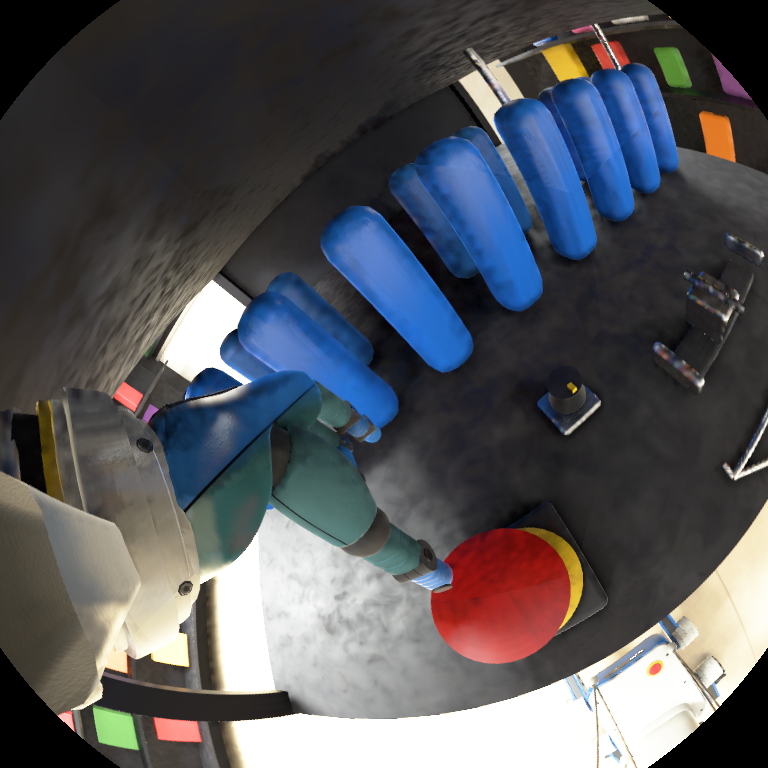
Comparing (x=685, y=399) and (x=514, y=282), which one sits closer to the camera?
(x=685, y=399)

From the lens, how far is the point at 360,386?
380mm

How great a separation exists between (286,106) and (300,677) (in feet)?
2.414

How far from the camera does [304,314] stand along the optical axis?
0.336m

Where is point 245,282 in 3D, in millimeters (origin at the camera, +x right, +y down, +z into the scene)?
(-665, -487, 1175)

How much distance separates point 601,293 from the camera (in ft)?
1.019

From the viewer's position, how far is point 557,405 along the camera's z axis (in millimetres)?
257

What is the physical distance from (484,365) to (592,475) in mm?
221

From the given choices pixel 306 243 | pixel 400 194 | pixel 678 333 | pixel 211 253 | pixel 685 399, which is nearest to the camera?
pixel 685 399

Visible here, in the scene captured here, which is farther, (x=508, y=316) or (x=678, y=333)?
(x=508, y=316)

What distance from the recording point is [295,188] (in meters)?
0.983

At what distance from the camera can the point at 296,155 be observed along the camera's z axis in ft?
1.338

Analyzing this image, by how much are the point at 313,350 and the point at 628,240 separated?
546 mm

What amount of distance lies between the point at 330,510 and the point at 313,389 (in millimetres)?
58

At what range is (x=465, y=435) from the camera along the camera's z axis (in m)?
0.354

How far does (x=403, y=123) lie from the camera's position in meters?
0.891

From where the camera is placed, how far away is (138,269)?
0.189 metres

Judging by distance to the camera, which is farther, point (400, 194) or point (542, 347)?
point (400, 194)

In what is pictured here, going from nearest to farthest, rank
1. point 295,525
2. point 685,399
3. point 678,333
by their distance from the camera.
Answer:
point 685,399, point 678,333, point 295,525

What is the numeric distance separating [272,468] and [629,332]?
402mm

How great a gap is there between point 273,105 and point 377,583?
53.4 cm

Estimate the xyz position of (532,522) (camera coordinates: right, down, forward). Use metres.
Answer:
(0.145, 0.135, 0.225)

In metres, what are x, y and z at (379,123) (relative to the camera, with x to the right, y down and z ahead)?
(-0.020, -1.166, 0.873)
